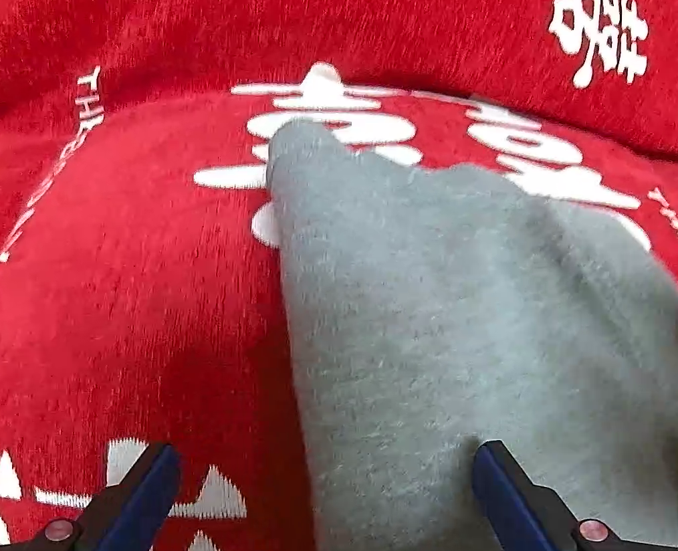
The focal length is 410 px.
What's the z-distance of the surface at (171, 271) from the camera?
20.5 centimeters
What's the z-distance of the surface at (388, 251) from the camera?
15.7 centimeters
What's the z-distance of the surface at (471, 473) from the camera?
10.5 centimeters
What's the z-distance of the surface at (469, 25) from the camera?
35.5 centimeters
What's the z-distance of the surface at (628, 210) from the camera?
31.5 centimeters
